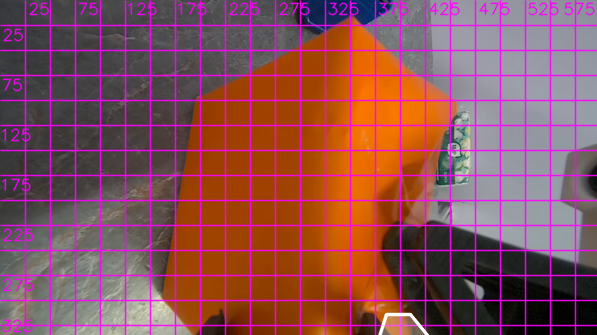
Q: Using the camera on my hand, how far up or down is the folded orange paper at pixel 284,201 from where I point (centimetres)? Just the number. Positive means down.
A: -4.3
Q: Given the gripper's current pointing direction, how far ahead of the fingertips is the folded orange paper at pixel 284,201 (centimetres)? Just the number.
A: 1.9
